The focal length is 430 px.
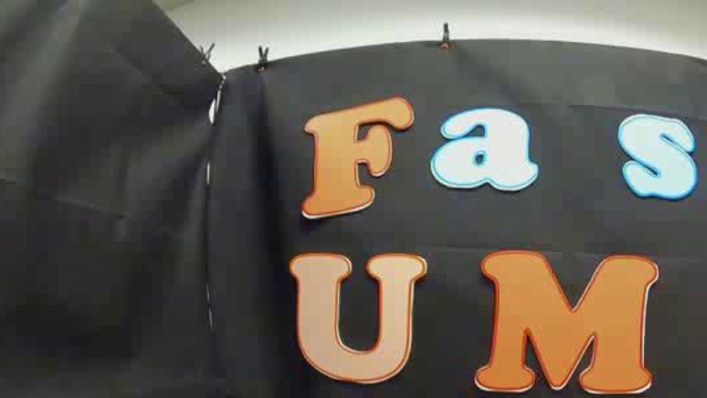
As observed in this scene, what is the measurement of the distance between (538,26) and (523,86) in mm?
237

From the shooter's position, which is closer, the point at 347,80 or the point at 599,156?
the point at 599,156

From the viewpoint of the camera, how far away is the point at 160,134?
3.011 feet

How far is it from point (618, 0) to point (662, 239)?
762 millimetres

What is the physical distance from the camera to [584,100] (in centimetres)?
73.5

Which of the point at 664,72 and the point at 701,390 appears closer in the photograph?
the point at 701,390

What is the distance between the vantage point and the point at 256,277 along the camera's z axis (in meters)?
0.84

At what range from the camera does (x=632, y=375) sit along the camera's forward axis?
518mm

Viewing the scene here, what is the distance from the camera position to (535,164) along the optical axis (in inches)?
28.06

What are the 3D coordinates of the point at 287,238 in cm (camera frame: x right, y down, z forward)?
(-13.0, 8.3, 81.0)

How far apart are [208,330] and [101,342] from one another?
277 mm

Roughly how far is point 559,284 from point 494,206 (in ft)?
0.62

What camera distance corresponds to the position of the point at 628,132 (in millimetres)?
675

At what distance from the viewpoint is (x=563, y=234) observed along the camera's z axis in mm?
648

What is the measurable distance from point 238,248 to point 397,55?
583 millimetres

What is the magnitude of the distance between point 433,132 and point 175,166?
580mm

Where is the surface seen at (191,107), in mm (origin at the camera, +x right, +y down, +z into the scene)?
(-415, -280, 1000)

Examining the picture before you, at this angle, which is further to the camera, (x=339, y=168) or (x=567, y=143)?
(x=339, y=168)

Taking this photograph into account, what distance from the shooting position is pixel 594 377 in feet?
1.76

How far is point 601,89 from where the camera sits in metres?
0.73

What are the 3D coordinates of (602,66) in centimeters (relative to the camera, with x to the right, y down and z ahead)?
(50.3, -35.9, 75.6)
